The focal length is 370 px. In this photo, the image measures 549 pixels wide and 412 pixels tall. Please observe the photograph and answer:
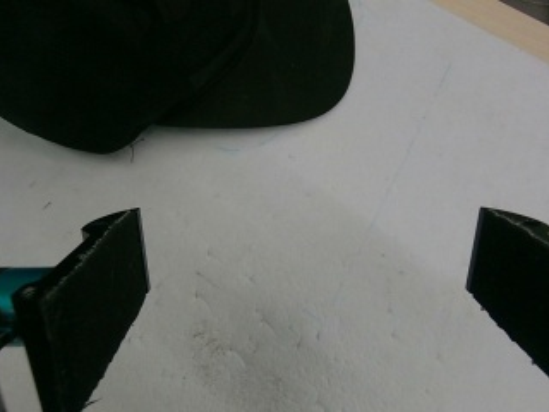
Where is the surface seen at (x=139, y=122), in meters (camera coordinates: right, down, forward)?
(-0.065, -0.040, 0.178)

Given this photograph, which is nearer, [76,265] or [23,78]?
[76,265]

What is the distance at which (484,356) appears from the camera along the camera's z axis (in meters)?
0.181

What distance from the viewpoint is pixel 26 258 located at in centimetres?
16.8

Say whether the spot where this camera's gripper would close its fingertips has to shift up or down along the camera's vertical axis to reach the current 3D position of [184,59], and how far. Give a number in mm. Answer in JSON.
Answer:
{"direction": "up", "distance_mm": 72}

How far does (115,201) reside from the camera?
0.185 meters

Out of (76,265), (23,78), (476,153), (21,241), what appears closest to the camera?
(76,265)

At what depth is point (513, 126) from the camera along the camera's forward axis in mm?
244

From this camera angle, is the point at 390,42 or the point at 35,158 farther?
the point at 390,42

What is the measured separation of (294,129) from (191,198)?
0.072 meters

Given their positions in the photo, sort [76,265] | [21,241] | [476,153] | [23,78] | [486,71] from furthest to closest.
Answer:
[486,71] → [476,153] → [21,241] → [23,78] → [76,265]

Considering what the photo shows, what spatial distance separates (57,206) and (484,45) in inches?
11.73

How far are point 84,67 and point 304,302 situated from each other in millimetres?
141

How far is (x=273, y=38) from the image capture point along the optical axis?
0.228 meters

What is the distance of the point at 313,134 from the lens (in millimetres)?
218

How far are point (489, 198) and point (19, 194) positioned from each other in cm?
25.4

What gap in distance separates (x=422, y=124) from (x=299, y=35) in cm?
9.6

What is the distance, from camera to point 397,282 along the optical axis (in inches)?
7.47

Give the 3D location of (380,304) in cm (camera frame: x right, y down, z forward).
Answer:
(5.2, 4.8, 18.4)

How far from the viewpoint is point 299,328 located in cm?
17.4

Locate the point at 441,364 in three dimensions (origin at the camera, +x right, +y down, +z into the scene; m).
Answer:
(0.079, 0.075, 0.177)

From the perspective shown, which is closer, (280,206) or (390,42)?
(280,206)

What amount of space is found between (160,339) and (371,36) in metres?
0.230

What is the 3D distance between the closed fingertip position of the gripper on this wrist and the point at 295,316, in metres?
0.078

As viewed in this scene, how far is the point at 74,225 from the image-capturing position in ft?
0.582

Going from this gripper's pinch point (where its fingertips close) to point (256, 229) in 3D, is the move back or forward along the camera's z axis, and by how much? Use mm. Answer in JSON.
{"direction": "forward", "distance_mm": 77}

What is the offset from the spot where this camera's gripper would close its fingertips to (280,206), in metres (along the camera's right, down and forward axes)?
(-0.004, -0.006, 0.084)
